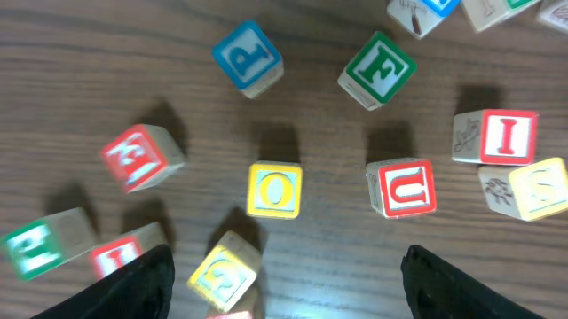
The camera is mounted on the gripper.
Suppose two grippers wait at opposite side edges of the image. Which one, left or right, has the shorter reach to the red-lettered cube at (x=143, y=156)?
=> left
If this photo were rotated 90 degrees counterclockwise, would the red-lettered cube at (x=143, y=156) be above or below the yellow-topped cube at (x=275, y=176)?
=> below
